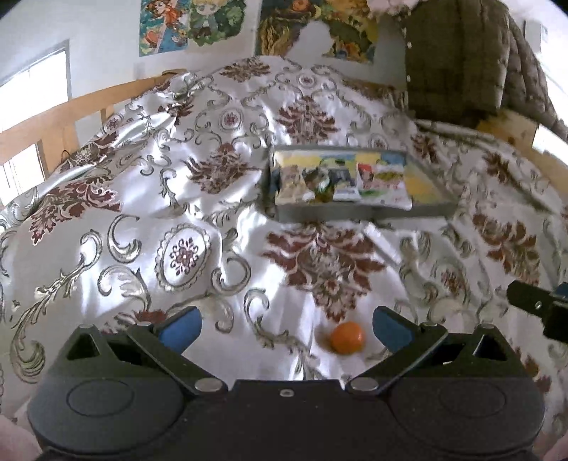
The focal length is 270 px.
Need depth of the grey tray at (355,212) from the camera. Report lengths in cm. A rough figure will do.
~43 centimetres
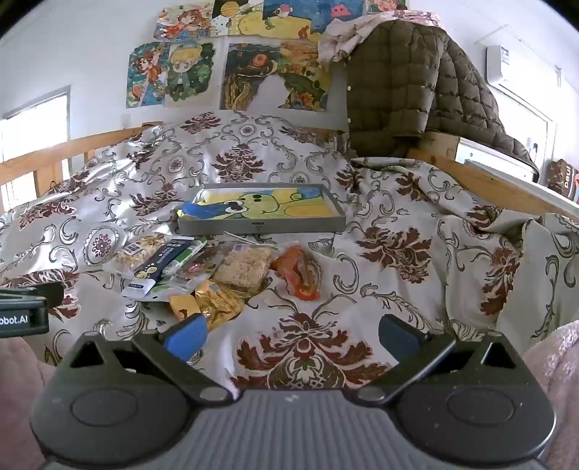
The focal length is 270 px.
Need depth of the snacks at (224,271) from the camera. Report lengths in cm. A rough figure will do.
~40 centimetres
